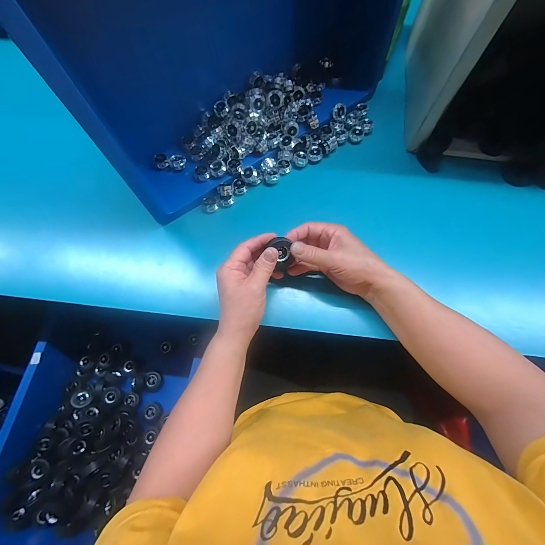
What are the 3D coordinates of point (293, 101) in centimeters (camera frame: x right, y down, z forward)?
(3.6, -29.6, 47.2)

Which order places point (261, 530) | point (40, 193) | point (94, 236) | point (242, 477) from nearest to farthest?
1. point (261, 530)
2. point (242, 477)
3. point (40, 193)
4. point (94, 236)

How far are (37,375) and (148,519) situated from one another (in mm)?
411

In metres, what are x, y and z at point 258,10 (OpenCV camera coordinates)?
(-0.020, -0.384, 0.400)

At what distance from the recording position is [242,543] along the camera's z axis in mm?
180

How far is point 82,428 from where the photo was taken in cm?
49.0

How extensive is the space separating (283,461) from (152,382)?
413mm

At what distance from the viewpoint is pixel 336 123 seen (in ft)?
1.560

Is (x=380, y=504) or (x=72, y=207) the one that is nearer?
(x=380, y=504)

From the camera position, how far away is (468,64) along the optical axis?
0.344 meters

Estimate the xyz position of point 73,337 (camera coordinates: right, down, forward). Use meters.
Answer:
(-0.410, 0.134, 0.561)

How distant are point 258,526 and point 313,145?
1.559ft

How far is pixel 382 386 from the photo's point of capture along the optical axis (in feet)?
1.694

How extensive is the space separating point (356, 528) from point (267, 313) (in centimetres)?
22.7

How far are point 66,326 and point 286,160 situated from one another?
0.540m

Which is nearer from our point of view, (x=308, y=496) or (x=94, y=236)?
(x=308, y=496)

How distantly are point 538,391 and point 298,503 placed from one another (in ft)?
0.853

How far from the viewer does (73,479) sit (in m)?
0.486

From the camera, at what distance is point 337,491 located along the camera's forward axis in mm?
207

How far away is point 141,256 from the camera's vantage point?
4.122 feet

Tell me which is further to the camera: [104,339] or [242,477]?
[104,339]

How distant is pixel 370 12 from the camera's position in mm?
425

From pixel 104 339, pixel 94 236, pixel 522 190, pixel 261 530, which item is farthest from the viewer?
pixel 94 236
